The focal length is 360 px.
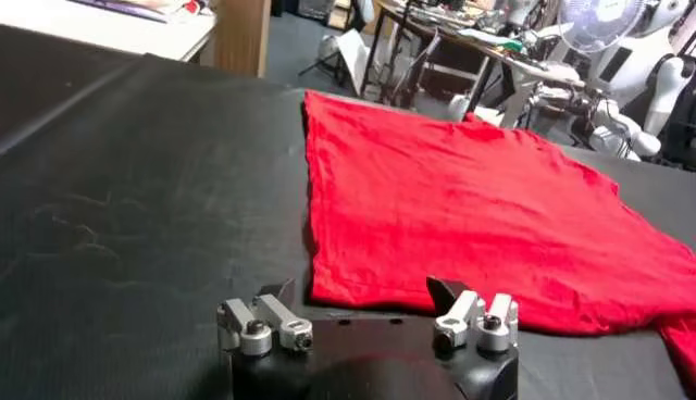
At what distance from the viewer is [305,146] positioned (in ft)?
1.451

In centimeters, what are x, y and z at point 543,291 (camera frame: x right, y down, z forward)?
(17.7, 8.2, 32.4)

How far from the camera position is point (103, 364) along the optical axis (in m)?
0.188

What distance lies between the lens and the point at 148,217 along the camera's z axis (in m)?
0.280

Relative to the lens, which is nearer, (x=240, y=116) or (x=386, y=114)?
(x=240, y=116)

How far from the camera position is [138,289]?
228 millimetres

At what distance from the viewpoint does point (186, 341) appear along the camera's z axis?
0.209 meters

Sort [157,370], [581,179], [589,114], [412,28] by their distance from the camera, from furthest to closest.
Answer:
1. [412,28]
2. [589,114]
3. [581,179]
4. [157,370]

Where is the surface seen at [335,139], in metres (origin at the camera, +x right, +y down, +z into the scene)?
(-0.017, -0.080, 0.467)

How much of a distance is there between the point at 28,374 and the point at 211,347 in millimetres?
85

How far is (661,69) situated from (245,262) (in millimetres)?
2053

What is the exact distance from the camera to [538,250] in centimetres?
37.2

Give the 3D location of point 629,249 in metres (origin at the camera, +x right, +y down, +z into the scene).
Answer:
(0.340, 0.058, 0.429)

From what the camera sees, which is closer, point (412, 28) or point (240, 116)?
point (240, 116)

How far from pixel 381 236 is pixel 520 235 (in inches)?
6.30

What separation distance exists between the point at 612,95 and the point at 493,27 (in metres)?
1.375

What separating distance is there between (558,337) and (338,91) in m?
3.079

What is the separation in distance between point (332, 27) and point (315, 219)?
584.1 centimetres

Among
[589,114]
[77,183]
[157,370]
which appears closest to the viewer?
[157,370]

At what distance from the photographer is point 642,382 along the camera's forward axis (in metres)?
0.274

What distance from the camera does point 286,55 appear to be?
144.23 inches

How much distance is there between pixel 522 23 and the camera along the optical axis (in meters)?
2.585

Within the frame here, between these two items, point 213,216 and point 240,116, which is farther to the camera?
point 240,116
